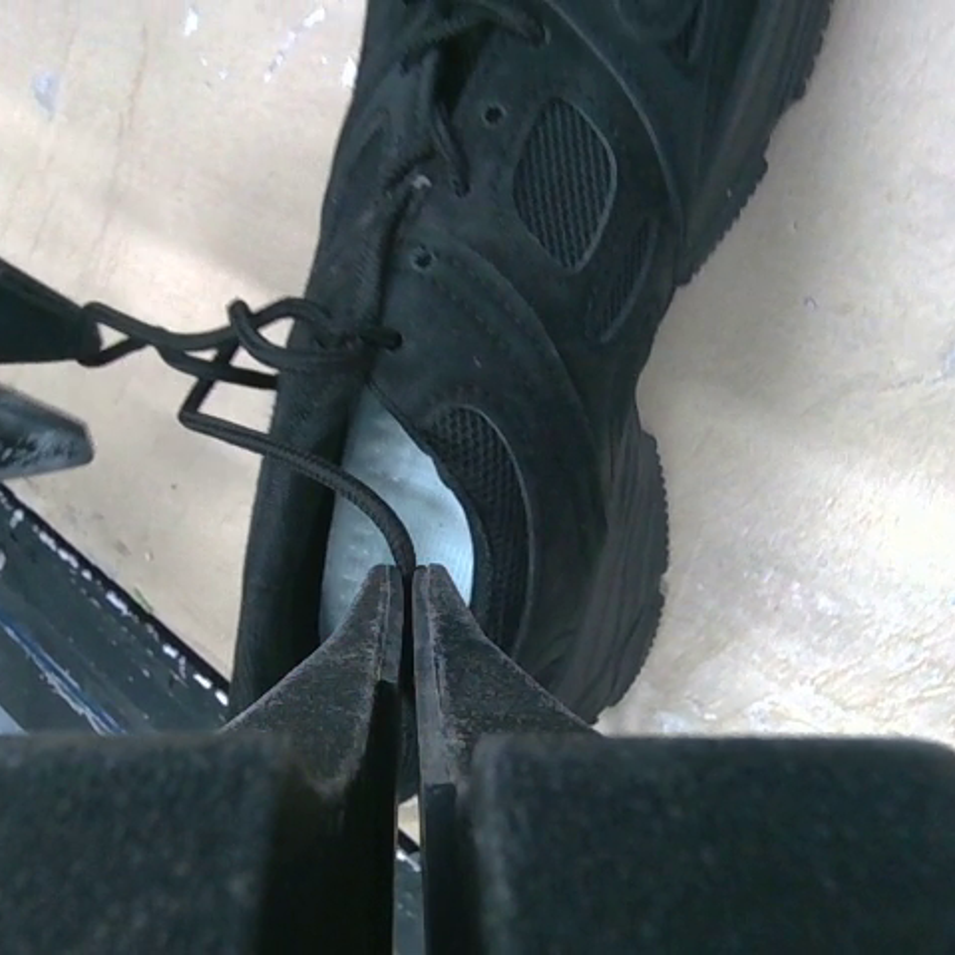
How big is the gap between the gripper tips and the shoe at <534, 279> in millimetres? Reply in plain English.
Answer: The shoe at <534, 279> is located 58 mm from the end effector's fingertips.
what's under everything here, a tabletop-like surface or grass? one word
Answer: tabletop
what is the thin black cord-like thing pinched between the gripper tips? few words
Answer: a shoelace
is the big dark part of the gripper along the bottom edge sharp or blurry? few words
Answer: blurry, out of focus
